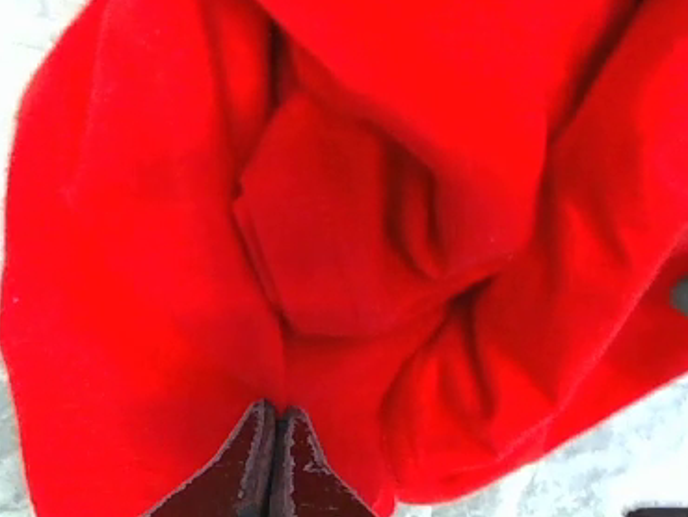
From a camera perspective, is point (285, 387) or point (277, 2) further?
point (285, 387)

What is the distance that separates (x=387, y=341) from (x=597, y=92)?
0.206 ft

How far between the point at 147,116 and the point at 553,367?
0.092 metres

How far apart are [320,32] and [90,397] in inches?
3.59

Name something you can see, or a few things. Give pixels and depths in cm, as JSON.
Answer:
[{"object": "red cloth", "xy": [426, 108], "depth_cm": 12.5}]

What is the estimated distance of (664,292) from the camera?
7.05 inches

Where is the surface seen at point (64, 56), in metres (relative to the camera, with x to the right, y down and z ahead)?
(-0.060, -0.043, 0.158)

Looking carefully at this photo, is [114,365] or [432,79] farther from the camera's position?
[114,365]

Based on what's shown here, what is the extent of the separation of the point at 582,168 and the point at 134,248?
0.087m

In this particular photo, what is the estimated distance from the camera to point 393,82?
0.124m

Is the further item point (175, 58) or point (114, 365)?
point (114, 365)

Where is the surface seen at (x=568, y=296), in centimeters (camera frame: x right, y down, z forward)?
(4.3, 0.7, 14.0)

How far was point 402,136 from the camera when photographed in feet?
0.419

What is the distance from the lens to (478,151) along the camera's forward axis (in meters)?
0.128

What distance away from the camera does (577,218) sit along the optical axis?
0.140 metres

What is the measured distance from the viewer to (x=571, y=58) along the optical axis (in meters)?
0.138

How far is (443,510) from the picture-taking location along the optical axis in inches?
9.14

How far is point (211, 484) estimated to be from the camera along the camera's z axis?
0.317ft
